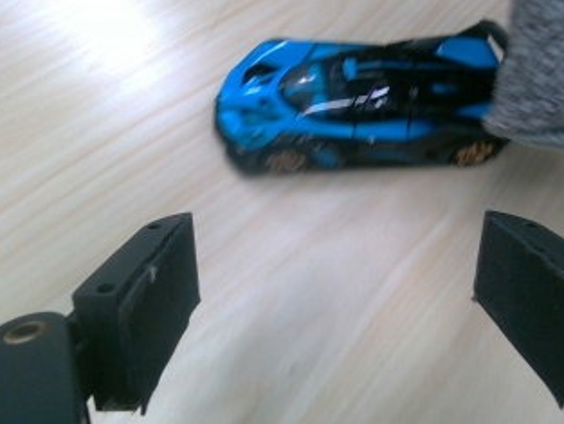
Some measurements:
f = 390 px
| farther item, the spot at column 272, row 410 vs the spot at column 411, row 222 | the spot at column 411, row 222 |
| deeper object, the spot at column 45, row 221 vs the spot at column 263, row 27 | the spot at column 263, row 27 |
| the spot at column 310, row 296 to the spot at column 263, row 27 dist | 16.6 cm |
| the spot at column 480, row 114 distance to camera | 17.3 cm |
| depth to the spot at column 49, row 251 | 16.8 cm |
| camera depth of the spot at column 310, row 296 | 15.9 cm |
